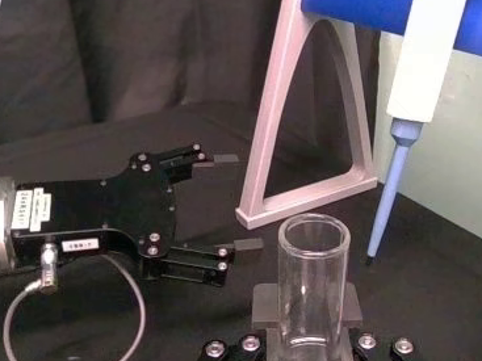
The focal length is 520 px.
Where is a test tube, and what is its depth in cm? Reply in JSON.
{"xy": [313, 239], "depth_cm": 14.4}
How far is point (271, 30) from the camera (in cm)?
80.5
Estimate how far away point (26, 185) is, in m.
0.327
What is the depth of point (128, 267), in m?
0.424
